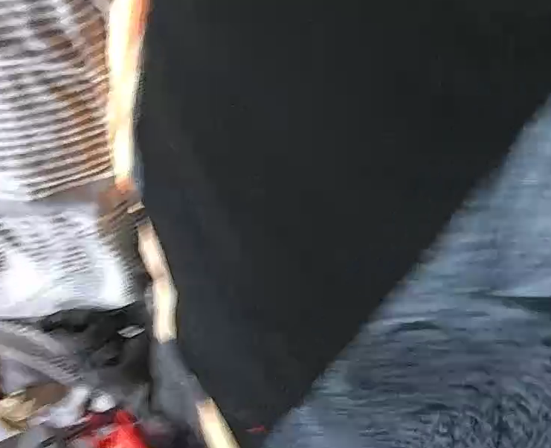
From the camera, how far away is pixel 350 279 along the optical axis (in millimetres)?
150

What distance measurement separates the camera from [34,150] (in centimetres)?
42.8

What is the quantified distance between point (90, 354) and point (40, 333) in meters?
0.106

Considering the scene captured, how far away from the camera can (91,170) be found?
0.481m

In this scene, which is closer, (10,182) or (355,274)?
(355,274)

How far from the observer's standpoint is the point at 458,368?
117 mm

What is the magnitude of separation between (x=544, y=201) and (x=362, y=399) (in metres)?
0.112

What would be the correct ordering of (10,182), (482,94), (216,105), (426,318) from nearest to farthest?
(482,94) < (426,318) < (216,105) < (10,182)

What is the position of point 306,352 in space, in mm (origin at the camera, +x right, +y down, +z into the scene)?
(13, 56, 194)

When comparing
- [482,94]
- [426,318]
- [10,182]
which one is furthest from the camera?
[10,182]

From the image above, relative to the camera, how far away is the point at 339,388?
0.579ft

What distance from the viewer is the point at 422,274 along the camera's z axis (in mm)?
120

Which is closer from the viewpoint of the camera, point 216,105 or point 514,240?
point 514,240

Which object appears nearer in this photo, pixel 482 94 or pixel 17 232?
pixel 482 94

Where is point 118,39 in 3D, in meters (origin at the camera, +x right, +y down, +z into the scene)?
(-0.141, -0.170, 0.372)

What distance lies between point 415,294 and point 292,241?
2.55 inches

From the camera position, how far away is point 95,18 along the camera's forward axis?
0.356 meters

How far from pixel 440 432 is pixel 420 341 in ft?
0.109

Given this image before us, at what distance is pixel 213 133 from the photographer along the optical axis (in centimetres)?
22.0

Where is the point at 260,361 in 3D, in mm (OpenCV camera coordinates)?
(-9, 74, 240)

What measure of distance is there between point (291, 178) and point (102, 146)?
0.367 metres

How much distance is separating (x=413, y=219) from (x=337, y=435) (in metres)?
0.120

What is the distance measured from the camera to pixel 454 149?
9.9 cm
